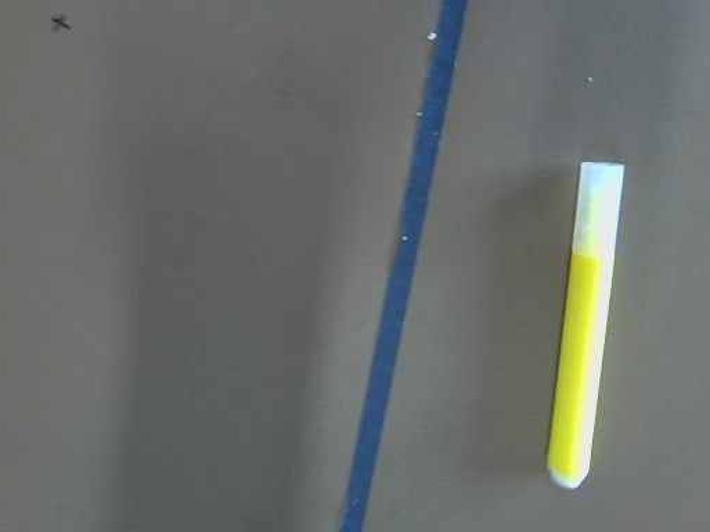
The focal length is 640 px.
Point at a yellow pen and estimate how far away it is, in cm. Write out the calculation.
Pixel: (583, 326)
Edge pixels: (565, 486), (603, 163)
Apparent size = √((603 − 565)² + (486 − 163)²) = 325 px
Actual size ≈ 13.3 cm
Distance = focal length × actual size / apparent size = 640 × 13.3 / 325 = 26.2 cm
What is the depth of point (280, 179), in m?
0.272
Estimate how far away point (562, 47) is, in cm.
25.0
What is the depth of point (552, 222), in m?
0.259
